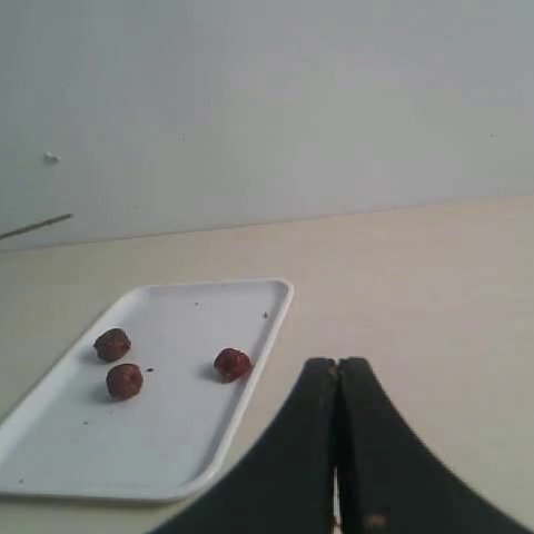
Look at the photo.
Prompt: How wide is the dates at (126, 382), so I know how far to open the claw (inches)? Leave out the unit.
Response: 1.1

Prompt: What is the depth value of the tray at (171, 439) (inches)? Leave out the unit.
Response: 15.5

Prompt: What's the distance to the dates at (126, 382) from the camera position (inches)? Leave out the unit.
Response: 17.2

